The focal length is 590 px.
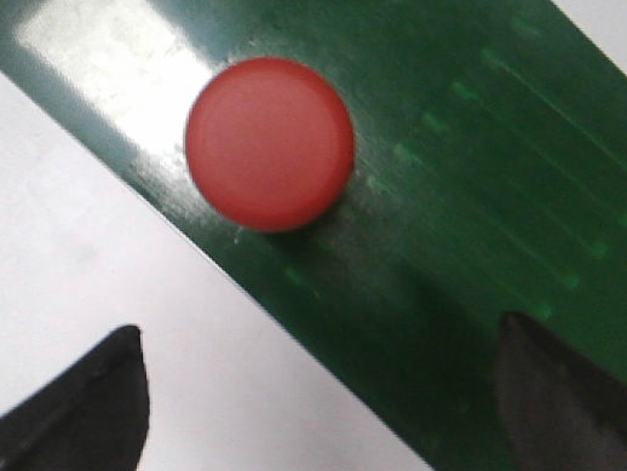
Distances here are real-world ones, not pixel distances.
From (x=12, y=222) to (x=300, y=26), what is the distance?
0.16m

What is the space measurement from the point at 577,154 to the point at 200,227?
0.13 metres

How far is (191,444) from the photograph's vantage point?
28.2 centimetres

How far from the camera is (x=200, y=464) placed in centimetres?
28.3

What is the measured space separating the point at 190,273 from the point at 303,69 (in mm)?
172

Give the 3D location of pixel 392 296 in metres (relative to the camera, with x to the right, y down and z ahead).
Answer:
(0.028, 0.021, 0.209)

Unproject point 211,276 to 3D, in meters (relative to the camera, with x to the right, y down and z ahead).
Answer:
(-0.047, 0.019, 0.277)

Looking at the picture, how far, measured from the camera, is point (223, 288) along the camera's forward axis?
278mm

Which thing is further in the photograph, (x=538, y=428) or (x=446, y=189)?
(x=446, y=189)

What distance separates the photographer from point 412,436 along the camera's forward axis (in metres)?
0.21

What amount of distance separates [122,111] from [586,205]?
163mm

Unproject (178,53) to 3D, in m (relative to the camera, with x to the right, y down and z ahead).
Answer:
(-0.046, -0.062, 0.200)

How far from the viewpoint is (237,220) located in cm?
12.6

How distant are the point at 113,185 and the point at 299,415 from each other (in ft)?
0.45

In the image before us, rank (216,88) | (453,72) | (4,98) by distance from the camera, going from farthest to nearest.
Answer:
(4,98) → (453,72) → (216,88)

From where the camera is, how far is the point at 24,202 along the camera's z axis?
27.1cm

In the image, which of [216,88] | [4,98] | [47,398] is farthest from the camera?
[4,98]

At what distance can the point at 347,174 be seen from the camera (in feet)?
0.41

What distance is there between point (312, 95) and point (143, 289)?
0.599ft

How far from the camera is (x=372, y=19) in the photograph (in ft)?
0.66

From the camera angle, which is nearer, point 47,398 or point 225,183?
point 47,398

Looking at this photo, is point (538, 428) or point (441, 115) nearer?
point (538, 428)

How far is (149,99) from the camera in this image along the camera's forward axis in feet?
0.66
